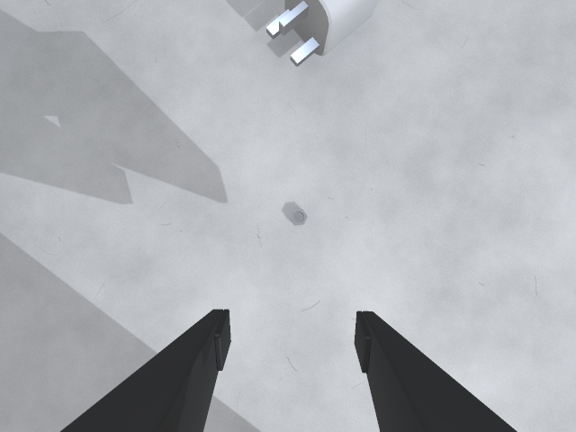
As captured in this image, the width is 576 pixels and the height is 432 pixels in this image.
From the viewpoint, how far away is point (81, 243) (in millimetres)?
188

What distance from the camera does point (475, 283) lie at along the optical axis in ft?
0.62

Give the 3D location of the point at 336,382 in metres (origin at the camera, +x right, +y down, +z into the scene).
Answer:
(0.030, 0.102, 0.186)

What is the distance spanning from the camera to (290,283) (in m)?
0.19

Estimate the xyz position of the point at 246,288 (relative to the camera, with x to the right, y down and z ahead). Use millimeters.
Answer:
(-26, 45, 188)

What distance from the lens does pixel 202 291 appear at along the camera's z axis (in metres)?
0.19

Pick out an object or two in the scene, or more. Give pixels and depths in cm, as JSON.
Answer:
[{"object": "plug", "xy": [320, 23], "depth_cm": 16.2}, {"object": "nut", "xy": [304, 217], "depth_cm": 18.4}]

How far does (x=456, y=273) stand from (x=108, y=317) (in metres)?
0.22

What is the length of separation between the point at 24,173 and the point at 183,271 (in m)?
0.12

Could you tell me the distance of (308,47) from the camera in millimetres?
177

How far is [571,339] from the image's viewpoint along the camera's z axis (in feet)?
0.62

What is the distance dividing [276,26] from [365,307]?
0.18m

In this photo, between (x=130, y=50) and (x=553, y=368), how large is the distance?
331mm

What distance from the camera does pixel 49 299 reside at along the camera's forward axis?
0.19 m

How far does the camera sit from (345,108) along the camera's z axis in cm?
19.2
